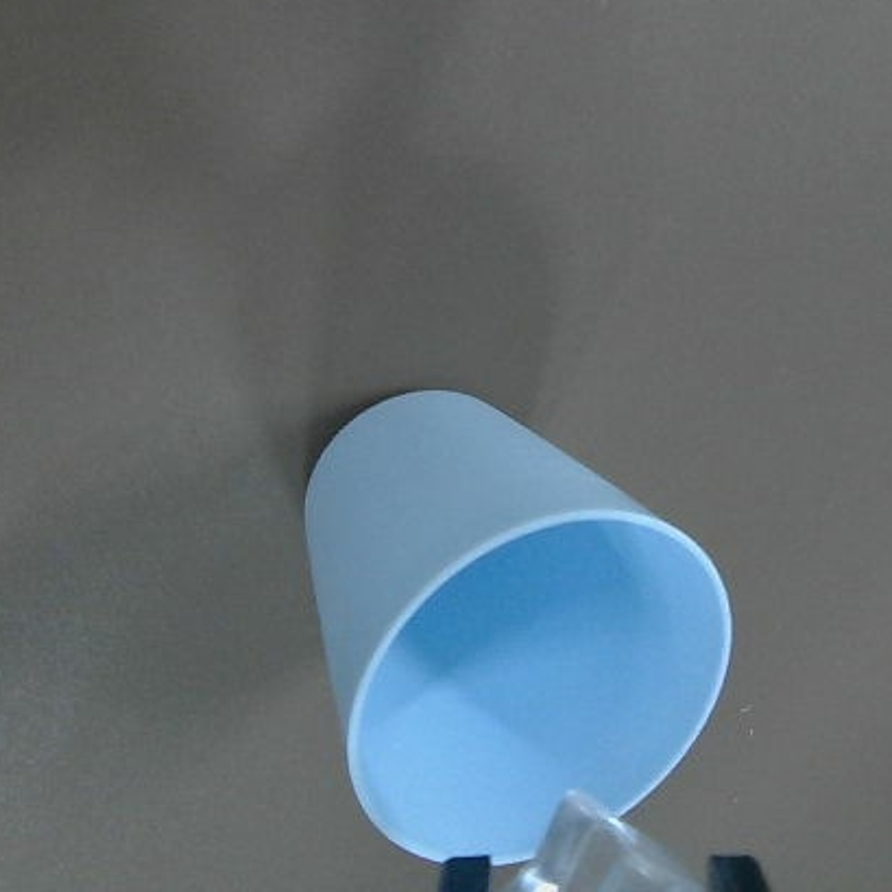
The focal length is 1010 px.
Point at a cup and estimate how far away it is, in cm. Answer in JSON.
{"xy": [524, 629], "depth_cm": 24.7}
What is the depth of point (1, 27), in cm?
18.6
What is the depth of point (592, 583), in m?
0.236
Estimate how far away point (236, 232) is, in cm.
21.7
